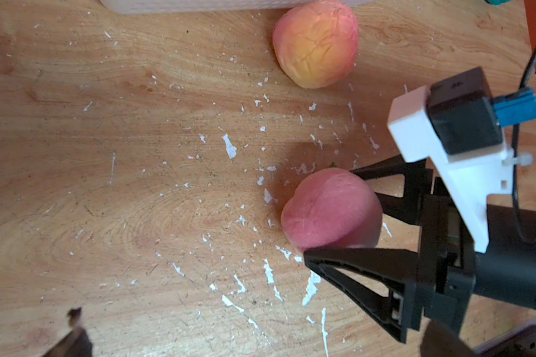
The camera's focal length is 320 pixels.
how wide the pink peach at (331, 211) is?
(a) 7.4 centimeters (b) 15.1 centimeters
a
I'm wondering whether the orange-pink peach at (315, 44) is less wide than 9 centimeters.
(a) No (b) Yes
b
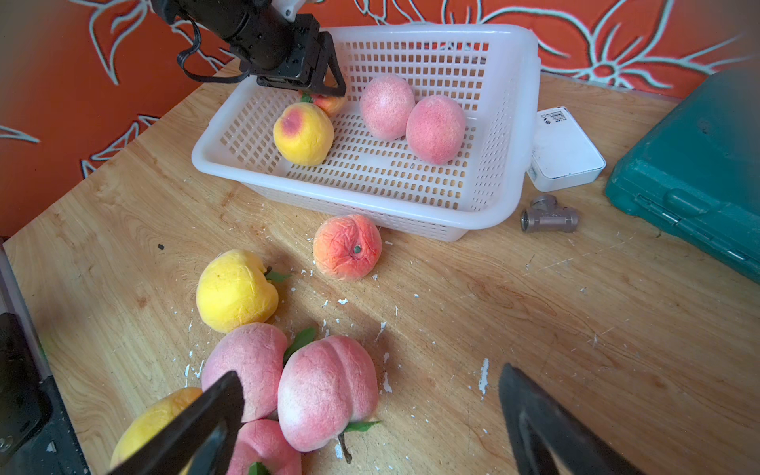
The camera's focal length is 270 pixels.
how wide the metal tee fitting is?
(a) 5.3 centimeters (b) 3.7 centimeters
b
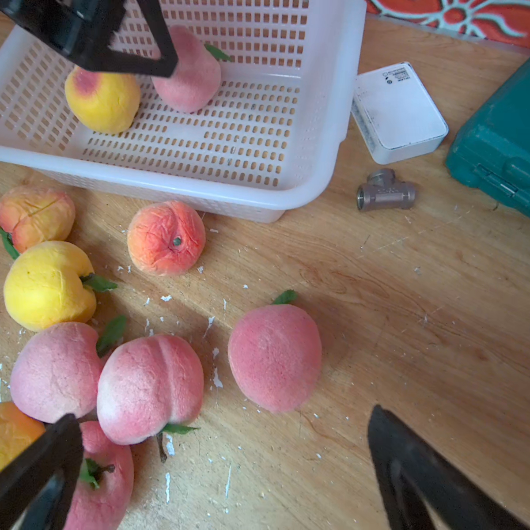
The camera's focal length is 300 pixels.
how wide the lone pink peach is?
(a) 7.0 centimeters (b) 3.4 centimeters (c) 30.0 centimeters (d) 14.5 centimeters
a
